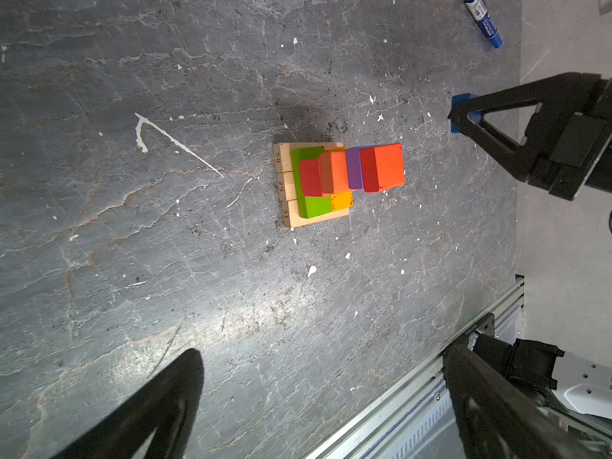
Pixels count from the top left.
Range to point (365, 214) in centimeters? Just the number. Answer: 31.7
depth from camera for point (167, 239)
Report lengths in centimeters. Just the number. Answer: 20.7
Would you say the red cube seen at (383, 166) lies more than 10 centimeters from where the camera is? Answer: Yes
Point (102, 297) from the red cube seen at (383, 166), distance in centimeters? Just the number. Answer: 21.1
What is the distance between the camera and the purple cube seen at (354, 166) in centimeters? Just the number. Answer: 18.9
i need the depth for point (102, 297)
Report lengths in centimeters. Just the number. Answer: 19.1
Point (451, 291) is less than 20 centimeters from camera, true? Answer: No
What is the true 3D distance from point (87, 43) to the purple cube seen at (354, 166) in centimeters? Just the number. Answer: 18.9
